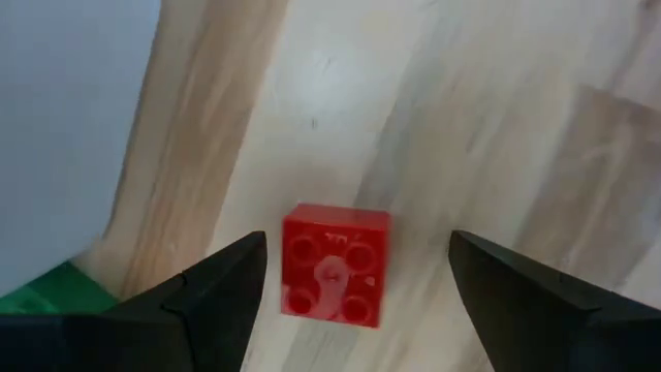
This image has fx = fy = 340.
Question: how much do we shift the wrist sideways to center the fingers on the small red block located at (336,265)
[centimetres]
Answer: 0.9 centimetres left.

